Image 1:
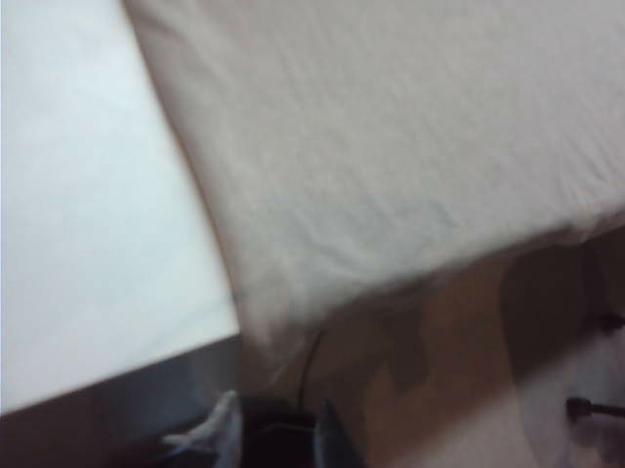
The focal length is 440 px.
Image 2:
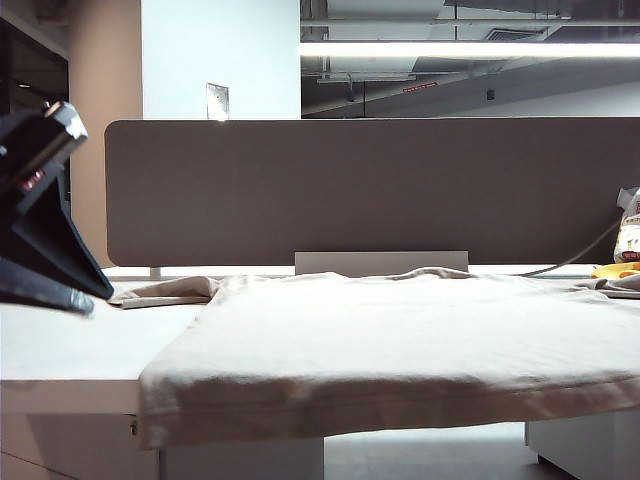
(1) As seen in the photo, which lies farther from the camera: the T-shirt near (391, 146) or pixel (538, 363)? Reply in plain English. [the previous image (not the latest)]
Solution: Between pixel (538, 363) and the T-shirt near (391, 146), the one that lies farther from the camera is pixel (538, 363).
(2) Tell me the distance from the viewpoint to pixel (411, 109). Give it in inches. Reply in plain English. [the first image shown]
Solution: The scene depth at pixel (411, 109) is 9.4 in.
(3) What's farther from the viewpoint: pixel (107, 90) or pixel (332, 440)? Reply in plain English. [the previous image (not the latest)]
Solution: Comparing pixel (332, 440) and pixel (107, 90), the more distant object is pixel (107, 90).
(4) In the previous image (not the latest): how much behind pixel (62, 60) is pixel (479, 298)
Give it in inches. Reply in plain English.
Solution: Relative to the camera, pixel (479, 298) is deeper than pixel (62, 60) by 40.7 in.
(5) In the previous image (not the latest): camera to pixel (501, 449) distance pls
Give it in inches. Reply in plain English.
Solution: As far as I can tell, pixel (501, 449) is 43.3 in from the camera.
